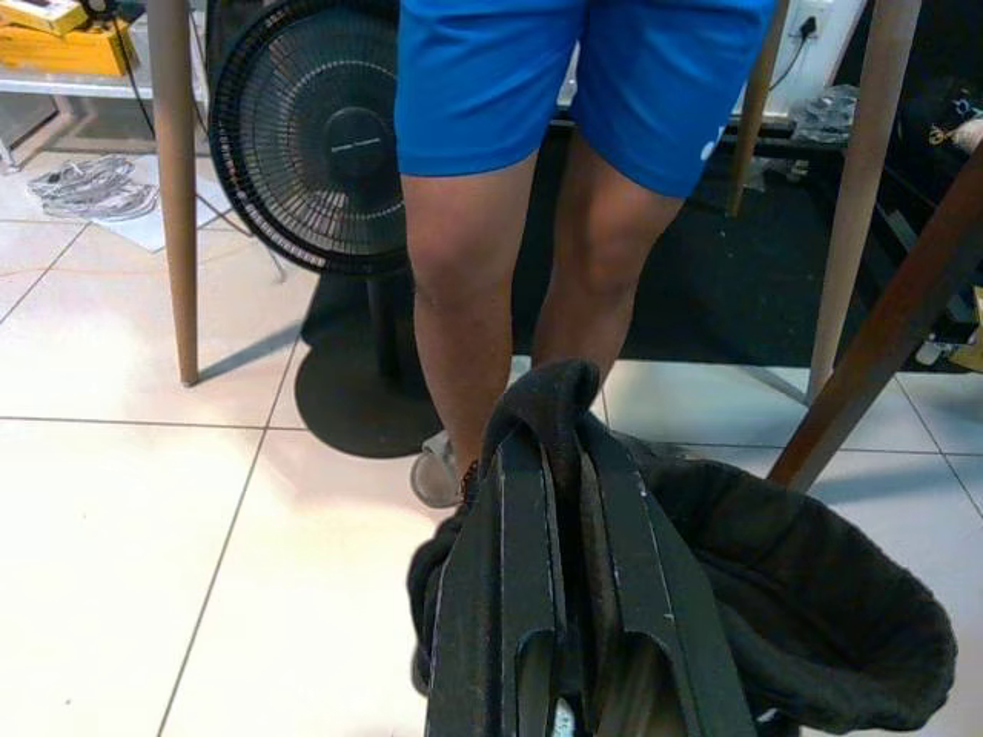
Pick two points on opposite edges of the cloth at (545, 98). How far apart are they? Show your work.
Actual span ≈ 28.2 cm
Edge pixels: (397, 98), (736, 98)
Span in the image = 736 − 397 = 339 px
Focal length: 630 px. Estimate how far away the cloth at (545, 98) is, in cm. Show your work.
Distance from the camera = focal length × actual span / span in the image = 630 × 28.2 / 339 = 52.4 cm
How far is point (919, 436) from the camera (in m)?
1.019
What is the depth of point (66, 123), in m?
1.603
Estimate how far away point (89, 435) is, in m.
0.949
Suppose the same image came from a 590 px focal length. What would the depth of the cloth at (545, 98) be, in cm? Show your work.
Distance from the camera = focal length × actual span / span in the image = 590 × 28.2 / 339 = 49.1 cm
